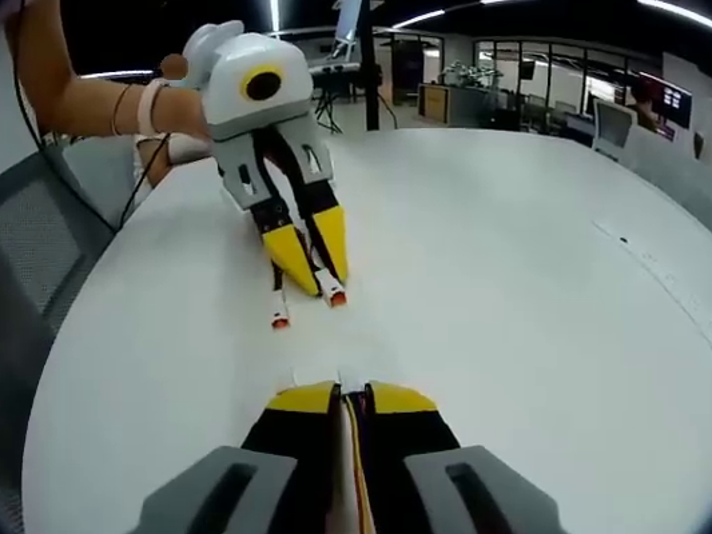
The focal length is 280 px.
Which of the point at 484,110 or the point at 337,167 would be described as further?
the point at 484,110

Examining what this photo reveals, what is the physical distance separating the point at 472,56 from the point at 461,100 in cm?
202.7

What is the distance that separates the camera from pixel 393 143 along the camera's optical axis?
474 millimetres

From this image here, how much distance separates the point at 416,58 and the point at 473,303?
6297mm

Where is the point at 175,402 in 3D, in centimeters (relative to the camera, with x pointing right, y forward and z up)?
(-9.5, 11.4, -7.3)

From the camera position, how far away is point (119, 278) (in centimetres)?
19.6

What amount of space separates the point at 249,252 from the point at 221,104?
0.393 ft

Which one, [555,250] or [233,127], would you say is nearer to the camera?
[233,127]

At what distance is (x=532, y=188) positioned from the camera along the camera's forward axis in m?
0.313

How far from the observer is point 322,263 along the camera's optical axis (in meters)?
0.190

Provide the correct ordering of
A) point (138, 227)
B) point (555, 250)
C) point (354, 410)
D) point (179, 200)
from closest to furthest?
point (354, 410)
point (555, 250)
point (138, 227)
point (179, 200)

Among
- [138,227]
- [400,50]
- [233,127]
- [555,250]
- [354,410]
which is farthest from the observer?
[400,50]

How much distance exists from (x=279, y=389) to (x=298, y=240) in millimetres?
90

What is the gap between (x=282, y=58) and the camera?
5.24 inches

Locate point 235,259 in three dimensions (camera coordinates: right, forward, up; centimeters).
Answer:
(-9.7, 21.2, 0.5)

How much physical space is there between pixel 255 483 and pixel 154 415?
0.109 m

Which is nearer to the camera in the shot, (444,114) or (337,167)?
(337,167)

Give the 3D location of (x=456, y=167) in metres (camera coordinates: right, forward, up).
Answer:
(0.143, 0.364, 0.140)

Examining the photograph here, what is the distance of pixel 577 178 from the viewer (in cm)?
37.1

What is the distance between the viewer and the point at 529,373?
123 millimetres

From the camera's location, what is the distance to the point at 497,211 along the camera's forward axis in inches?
10.26

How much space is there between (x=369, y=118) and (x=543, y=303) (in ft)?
2.269

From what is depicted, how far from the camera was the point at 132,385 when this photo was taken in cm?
11.8
